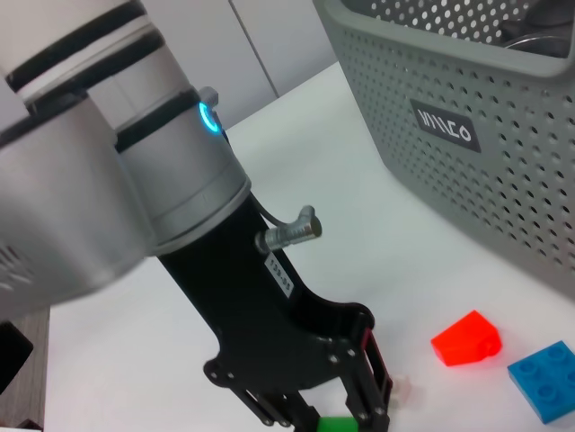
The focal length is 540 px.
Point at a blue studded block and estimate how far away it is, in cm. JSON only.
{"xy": [544, 379], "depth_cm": 26.5}
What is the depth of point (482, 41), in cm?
47.1
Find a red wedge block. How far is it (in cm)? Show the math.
Location: (466, 337)
Opposite edges: (442, 362), (494, 326)
Apparent size = sqrt((494 - 442)**2 + (362 - 326)**2) = 63 px
True size ~ 3.4 cm
Distance = focal length * true size / apparent size = 540 * 3.4 / 63 = 29.1 cm
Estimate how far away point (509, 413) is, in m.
0.27
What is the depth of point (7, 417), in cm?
174.5
